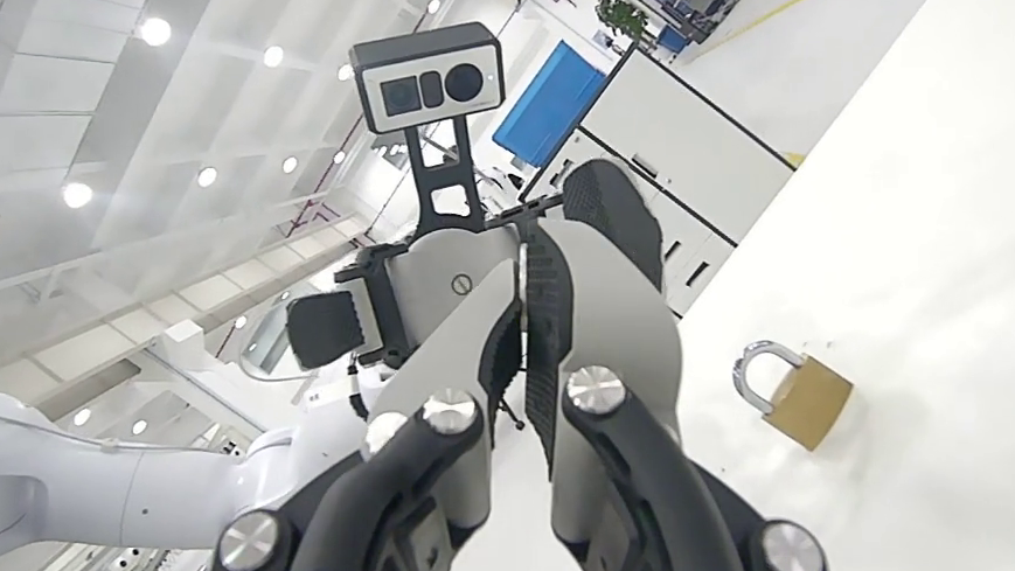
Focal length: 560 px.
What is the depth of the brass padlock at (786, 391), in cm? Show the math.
Physical size ≈ 4.2 cm
Opposite edges: (766, 421), (810, 356)
Apparent size = √((810 - 766)² + (421 - 356)²) = 78 px
Depth = focal length × physical size / apparent size = 560 × 4.2 / 78 = 30.2 cm
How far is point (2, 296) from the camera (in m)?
3.582
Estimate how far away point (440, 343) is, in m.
0.103
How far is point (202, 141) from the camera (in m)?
4.447
